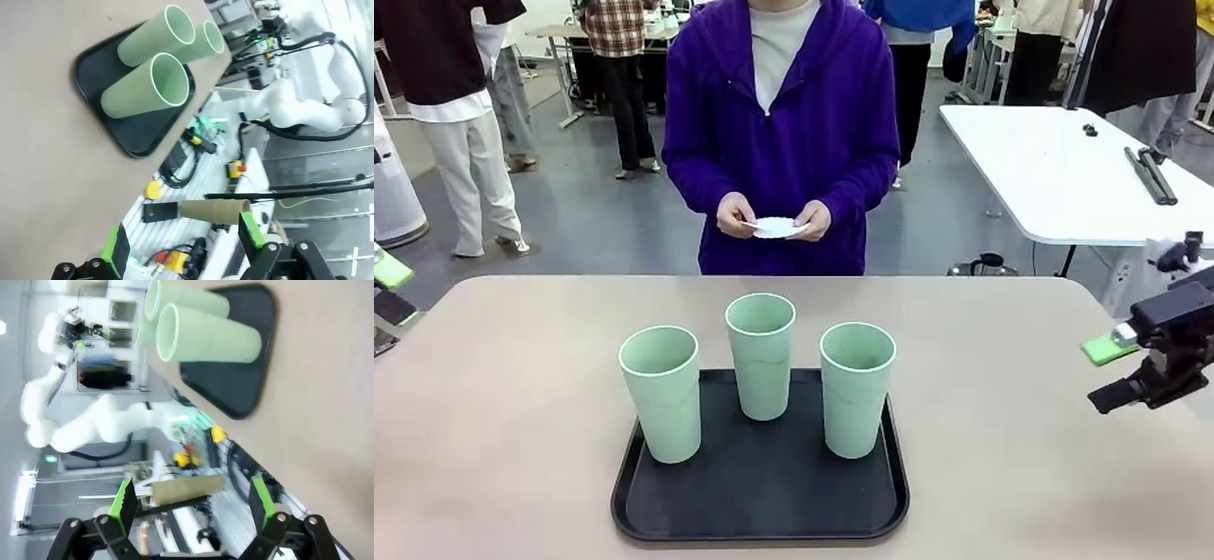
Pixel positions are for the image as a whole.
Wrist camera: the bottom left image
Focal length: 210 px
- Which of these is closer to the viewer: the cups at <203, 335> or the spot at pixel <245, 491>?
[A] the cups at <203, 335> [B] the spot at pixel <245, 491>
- A
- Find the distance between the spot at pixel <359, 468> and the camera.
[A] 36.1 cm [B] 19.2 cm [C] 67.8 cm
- B
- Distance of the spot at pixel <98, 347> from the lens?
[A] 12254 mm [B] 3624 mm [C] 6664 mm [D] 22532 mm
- B
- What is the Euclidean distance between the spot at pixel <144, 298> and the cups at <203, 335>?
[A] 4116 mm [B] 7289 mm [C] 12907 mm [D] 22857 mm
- A
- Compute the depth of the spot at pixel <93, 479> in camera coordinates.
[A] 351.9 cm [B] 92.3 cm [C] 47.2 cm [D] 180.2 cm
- A
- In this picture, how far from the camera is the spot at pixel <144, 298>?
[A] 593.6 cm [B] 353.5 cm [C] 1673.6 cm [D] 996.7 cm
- B
